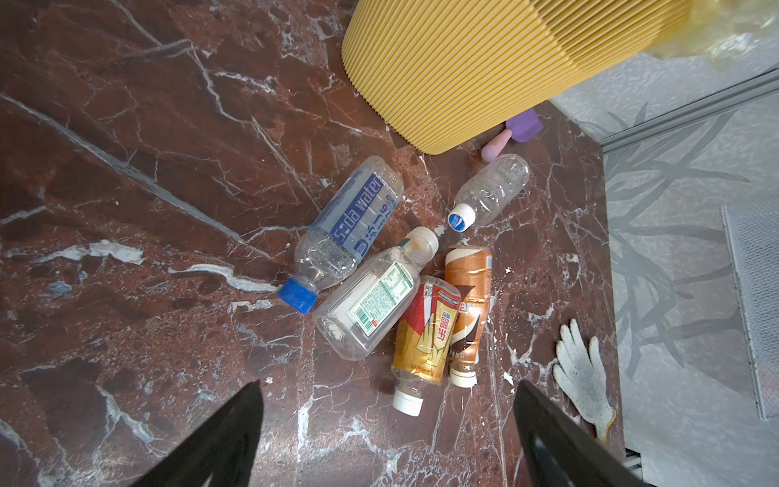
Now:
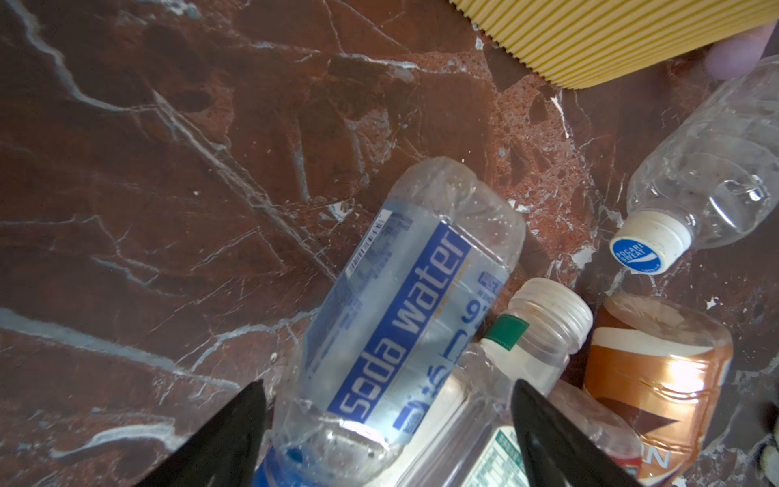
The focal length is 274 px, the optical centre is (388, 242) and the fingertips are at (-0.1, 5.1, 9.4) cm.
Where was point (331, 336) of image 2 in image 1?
[332, 208]
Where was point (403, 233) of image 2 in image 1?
[359, 175]
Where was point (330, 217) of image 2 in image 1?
[321, 184]
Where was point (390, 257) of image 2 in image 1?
[354, 183]
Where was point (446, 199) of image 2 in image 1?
[374, 166]
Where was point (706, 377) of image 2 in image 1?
[480, 263]
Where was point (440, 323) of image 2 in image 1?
[372, 210]
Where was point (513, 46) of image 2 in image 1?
[401, 131]
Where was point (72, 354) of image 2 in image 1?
[191, 220]
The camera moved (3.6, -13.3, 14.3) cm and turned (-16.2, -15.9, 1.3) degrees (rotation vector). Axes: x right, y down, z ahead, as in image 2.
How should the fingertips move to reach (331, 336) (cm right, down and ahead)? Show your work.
Same point in image 1: (332, 208)
Lens distortion: small
With the camera's turn undone = (332, 208) rotated by (16.2, 15.9, -1.3) degrees = (406, 126)
Parallax in y = 126 − 336 = -210 px
Pixels from centre = 126 − 242 = -116 px
Depth = (focal length × move down − pixels from centre × move ahead) ÷ parallax = (274 × (-13.3) − (-116) × 14.3) ÷ (-210) = (-3644.2 − (-1658.8)) ÷ (-210) = -1985.4 ÷ (-210) = 9.5 cm
Right of the camera ≈ -1.9 cm
Down from the camera ≈ 3.0 cm
Offset = (right, down, depth) − fingertips = (-1.9, 3.0, 9.5) − (-0.1, 5.1, 9.4) = (-1.8, -2.1, 0.1) cm
Between the fingers? no
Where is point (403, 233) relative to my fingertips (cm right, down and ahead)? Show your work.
Same point in image 1: (359, 175)
Lens distortion: small
With the camera's turn undone = (359, 175) rotated by (16.2, 15.9, -1.3) degrees = (435, 83)
Parallax in y = 83 − 233 = -150 px
Pixels from centre = 83 − 242 = -159 px
Depth = (focal length × move down − pixels from centre × move ahead) ÷ parallax = (274 × (-13.3) − (-159) × 14.3) ÷ (-150) = (-3644.2 − (-2273.7)) ÷ (-150) = -1370.5 ÷ (-150) = 9.1 cm
Right of the camera = (x − centre x) × depth ÷ focal length = (403 − 388) × 9.1 ÷ 274 = 0.5 cm
Down from the camera = (y − centre y) × depth ÷ focal length = (233 − 242) × 9.1 ÷ 274 = -0.3 cm
Offset = (right, down, depth) − fingertips = (0.5, -0.3, 9.1) − (-0.1, 5.1, 9.4) = (0.6, -5.4, -0.3) cm
Between the fingers? no
